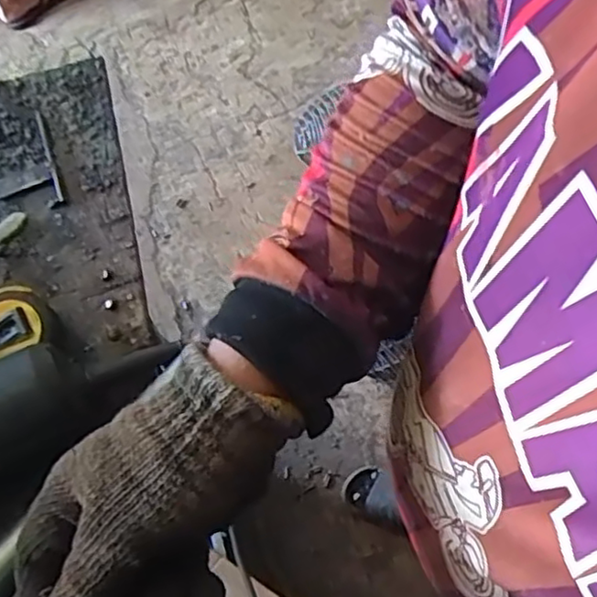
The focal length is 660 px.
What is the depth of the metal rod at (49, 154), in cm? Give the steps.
Edges: (40, 112), (58, 207)
Real size ~ 6.8 cm
Apparent size = sqrt((58 - 40)**2 + (207 - 112)**2) = 97 px
Depth = focal length * real size / apparent size = 660 * 6.8 / 97 = 46.3 cm
